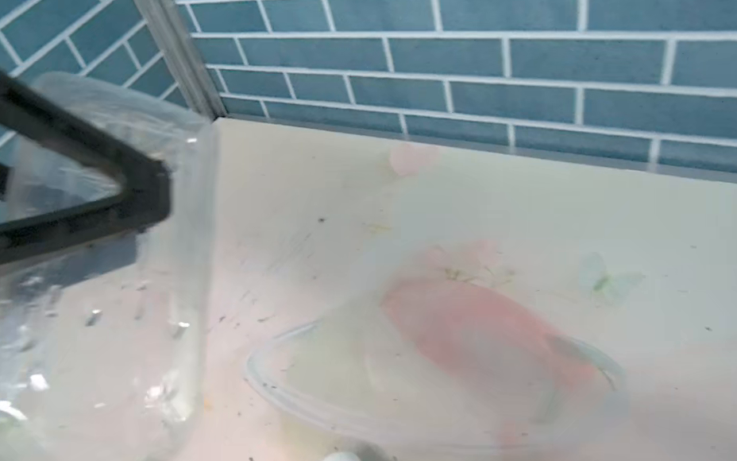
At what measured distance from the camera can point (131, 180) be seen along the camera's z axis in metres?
0.15

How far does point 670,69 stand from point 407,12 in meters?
0.22

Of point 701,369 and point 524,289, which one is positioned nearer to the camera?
point 701,369

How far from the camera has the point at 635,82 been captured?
47.4cm

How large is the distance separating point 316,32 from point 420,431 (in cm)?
42.2

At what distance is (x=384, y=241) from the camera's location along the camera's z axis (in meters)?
0.49

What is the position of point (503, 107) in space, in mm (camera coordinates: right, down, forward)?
(125, -104, 552)

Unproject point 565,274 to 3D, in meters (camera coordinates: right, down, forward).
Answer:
(0.145, 0.035, 0.421)

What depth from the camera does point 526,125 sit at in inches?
21.77

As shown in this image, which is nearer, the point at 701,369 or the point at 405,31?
the point at 701,369

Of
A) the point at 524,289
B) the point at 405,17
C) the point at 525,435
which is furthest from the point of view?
the point at 405,17

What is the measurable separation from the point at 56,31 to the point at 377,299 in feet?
1.55

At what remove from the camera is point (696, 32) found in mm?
430

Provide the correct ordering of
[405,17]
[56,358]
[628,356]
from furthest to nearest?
[405,17], [628,356], [56,358]

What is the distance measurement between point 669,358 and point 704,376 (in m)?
0.02

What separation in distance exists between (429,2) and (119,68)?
0.40 meters

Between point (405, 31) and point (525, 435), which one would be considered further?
point (405, 31)

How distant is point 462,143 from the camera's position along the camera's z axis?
60.4 cm

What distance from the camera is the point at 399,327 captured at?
422mm

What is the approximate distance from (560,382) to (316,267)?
226 millimetres

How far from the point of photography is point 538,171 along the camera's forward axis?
0.51 metres

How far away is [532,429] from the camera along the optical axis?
0.34 m

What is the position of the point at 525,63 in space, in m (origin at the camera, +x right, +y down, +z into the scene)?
(0.133, -0.131, 0.511)
